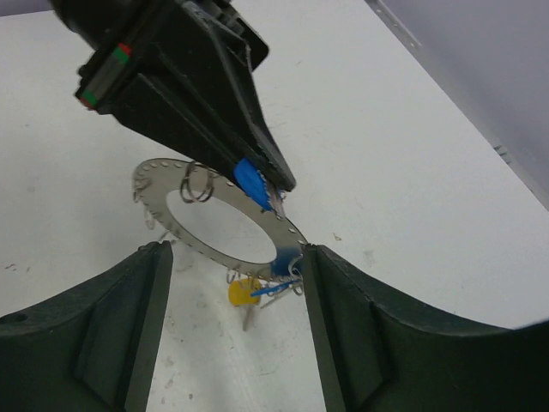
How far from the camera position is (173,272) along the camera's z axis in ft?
1.149

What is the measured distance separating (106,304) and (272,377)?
27.6 cm

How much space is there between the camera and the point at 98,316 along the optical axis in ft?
0.242

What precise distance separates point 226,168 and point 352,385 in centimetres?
9.2

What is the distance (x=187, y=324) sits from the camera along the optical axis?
1.080 feet

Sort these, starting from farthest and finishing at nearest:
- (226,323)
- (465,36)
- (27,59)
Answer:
(465,36)
(27,59)
(226,323)

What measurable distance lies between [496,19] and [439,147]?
0.200 metres

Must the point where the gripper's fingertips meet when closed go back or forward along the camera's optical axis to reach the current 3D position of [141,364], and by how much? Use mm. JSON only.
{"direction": "back", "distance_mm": 43}

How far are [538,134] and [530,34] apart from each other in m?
0.130

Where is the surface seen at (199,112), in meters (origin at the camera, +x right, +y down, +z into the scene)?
(-0.030, -0.038, 0.147)

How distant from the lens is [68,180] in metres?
0.372

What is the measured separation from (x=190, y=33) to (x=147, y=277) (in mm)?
90

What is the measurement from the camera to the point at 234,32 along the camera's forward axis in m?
0.210

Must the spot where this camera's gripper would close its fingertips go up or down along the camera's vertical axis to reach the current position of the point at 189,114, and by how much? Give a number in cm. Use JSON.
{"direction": "up", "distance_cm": 5.5}

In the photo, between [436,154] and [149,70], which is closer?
[149,70]

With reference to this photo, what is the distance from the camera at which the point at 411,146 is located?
501mm

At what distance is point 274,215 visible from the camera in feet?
0.492

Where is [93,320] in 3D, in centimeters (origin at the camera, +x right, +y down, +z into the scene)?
(-3.6, 2.3, 7.1)

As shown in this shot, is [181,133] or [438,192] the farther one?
[438,192]

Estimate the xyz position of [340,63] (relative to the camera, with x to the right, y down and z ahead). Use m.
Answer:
(0.097, -0.209, 0.556)

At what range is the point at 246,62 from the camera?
19.8 centimetres

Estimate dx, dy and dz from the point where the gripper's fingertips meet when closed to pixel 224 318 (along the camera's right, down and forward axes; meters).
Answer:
(-0.031, 0.085, 0.191)

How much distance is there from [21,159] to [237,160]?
0.340 m

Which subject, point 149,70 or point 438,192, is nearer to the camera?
point 149,70

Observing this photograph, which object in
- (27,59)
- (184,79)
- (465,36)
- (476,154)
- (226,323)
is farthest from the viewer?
(465,36)

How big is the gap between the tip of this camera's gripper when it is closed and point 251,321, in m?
0.215

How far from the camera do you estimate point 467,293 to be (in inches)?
16.07
